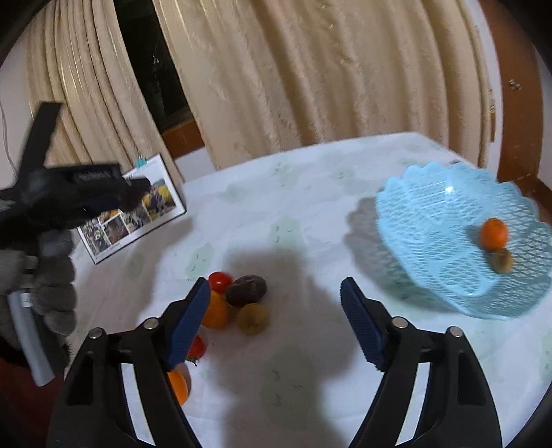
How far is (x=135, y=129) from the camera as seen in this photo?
0.555 m

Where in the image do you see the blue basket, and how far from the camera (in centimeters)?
(431, 207), 20.8 centimeters

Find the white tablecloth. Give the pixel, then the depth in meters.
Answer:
[304, 193], 0.343 meters

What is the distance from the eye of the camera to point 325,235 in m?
0.254

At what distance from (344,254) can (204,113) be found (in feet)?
1.968

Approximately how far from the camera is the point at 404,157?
34.5cm

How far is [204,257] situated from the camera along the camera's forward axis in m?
0.290

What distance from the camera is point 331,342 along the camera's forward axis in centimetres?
15.1

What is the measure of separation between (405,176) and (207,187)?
40.7 cm

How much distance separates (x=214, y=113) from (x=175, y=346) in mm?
696

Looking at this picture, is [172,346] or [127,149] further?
[127,149]

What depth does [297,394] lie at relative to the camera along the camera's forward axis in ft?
0.404

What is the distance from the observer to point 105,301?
27.1 centimetres

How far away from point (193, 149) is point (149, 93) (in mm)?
1031

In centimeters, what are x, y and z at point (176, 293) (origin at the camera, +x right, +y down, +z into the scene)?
(-12.7, 8.9, 24.7)

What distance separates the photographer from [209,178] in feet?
1.580

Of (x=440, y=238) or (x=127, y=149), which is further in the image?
(x=127, y=149)

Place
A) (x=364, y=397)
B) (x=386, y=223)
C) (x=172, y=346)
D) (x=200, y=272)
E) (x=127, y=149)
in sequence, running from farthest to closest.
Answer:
(x=127, y=149)
(x=200, y=272)
(x=386, y=223)
(x=364, y=397)
(x=172, y=346)

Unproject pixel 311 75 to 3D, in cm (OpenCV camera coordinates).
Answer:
(12.4, -49.8, 56.8)
